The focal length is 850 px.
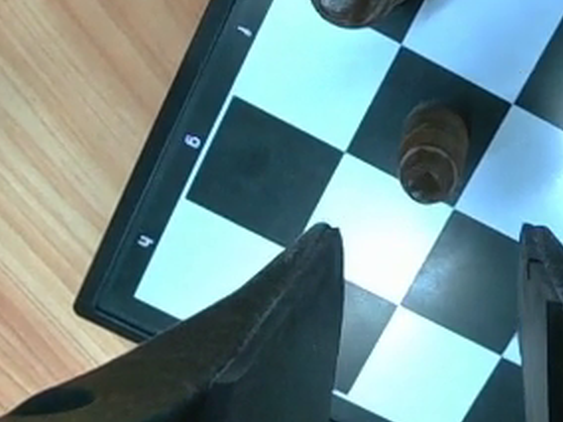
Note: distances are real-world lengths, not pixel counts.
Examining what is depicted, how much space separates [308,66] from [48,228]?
0.317 feet

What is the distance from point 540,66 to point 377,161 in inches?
1.89

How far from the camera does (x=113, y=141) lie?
0.825 feet

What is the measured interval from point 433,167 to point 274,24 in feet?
0.191

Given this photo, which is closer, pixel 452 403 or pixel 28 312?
pixel 452 403

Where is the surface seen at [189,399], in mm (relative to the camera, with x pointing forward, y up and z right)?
(78, -16, -7)

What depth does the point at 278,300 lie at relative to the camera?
10.7 cm

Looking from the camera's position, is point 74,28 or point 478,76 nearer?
point 478,76

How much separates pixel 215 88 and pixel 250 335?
0.133m

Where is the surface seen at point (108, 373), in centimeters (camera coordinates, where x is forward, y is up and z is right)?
(9.0, -1.6, -1.6)

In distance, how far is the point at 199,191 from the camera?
0.763ft

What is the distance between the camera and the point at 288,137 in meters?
0.222

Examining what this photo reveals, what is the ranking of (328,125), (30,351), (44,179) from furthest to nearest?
(30,351)
(44,179)
(328,125)

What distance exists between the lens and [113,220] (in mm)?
242

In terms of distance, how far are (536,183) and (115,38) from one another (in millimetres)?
119

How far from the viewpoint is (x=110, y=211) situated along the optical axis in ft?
0.850

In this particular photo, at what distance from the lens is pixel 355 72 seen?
0.212 metres

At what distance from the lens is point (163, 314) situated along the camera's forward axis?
9.74 inches

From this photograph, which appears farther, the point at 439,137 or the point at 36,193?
the point at 36,193

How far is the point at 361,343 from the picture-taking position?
9.36 inches

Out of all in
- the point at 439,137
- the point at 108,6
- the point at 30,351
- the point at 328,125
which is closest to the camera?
the point at 439,137

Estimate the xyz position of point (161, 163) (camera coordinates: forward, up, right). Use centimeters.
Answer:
(23.3, 1.3, -3.0)

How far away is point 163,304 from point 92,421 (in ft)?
0.584
